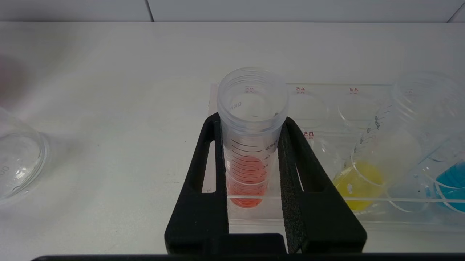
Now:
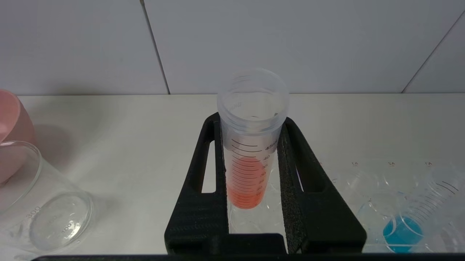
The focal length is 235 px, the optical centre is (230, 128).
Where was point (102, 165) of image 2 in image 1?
[64, 102]
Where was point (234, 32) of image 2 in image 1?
out of view
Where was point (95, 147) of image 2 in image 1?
[56, 81]
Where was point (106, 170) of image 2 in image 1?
[69, 108]
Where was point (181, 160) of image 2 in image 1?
[164, 97]
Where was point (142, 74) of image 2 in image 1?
out of view
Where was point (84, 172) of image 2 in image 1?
[40, 109]
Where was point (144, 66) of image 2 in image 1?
out of view
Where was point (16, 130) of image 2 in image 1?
out of view
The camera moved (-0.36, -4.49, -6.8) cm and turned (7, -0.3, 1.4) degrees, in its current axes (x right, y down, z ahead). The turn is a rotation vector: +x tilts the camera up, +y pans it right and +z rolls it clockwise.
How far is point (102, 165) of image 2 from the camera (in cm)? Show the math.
In image 1: (64, 102)
Lens distortion: small
With the camera's turn undone = (64, 102) rotated by (-7, 0.3, -1.4) degrees = (66, 135)
Shift in x = 66 - 102 = -36 px
Pixels from centre = 66 - 230 = -164 px
Depth = (focal length * move right - pixels from centre * move ahead) / shift = (235 * (-0.36) - (-164) * (-6.8)) / (-36) = (-84.6 - 1115.2) / (-36) = -1199.8 / (-36) = 33.3 cm
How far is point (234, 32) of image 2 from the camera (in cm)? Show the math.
In image 1: out of view, so can't triangulate
Depth by eye ~ 31.3 cm
